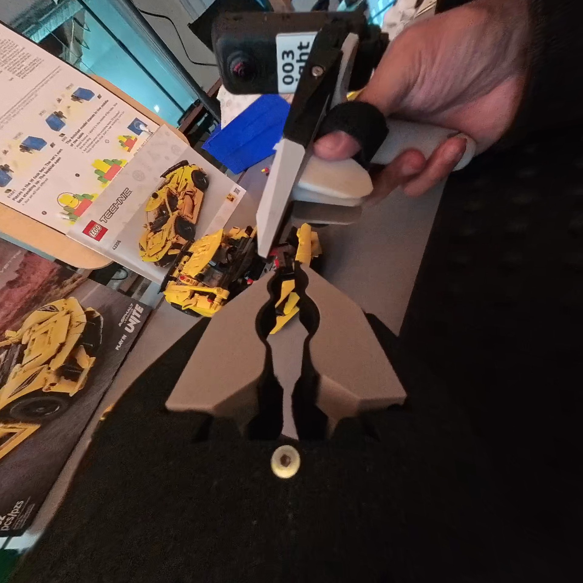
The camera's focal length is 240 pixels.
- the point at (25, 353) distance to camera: 15.3 inches
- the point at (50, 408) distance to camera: 15.7 inches
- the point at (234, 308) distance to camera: 3.9 inches
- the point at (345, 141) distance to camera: 5.3 inches
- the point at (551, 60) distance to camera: 4.9 inches
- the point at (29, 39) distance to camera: 17.4 inches
